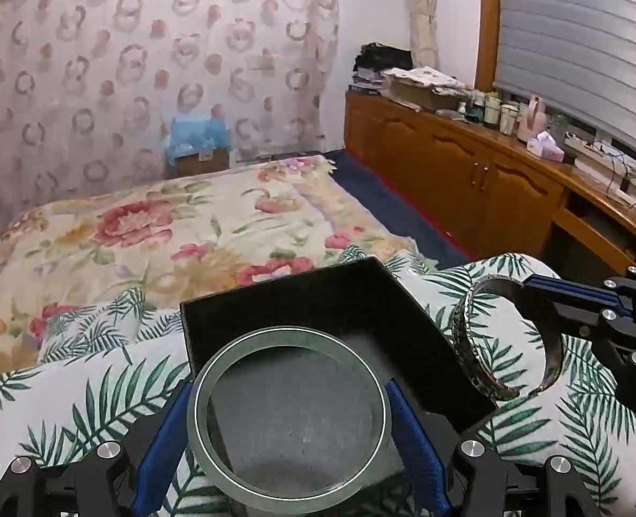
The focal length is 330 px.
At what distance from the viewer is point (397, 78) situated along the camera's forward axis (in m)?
1.54

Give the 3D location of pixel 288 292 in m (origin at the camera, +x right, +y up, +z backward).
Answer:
(-0.018, -0.021, -0.197)

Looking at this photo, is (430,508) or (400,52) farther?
(400,52)

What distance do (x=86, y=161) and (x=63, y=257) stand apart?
1.11 metres

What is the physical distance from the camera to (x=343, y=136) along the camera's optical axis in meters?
2.22

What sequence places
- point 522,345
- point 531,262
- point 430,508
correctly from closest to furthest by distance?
point 430,508 → point 522,345 → point 531,262

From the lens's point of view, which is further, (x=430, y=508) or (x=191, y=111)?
(x=191, y=111)

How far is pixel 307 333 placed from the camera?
12.8 cm

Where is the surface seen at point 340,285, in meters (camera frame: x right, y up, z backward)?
(0.015, -0.017, -0.211)

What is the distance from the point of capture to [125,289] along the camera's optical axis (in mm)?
653

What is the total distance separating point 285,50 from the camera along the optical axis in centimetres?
168.8

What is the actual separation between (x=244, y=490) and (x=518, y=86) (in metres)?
2.01

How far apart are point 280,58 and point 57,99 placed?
131.0 centimetres

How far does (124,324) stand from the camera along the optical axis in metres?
0.52

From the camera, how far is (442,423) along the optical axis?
0.280 feet

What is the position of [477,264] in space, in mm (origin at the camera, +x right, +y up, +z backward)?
(168, -3, -317)

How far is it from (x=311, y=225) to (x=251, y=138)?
4.102 ft

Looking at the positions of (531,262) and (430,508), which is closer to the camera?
(430,508)

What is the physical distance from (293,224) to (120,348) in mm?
744

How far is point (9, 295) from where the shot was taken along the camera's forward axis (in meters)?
0.57

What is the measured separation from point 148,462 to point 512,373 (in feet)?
0.81

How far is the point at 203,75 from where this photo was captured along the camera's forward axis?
1.61 m

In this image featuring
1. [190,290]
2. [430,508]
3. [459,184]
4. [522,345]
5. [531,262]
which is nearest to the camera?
[430,508]
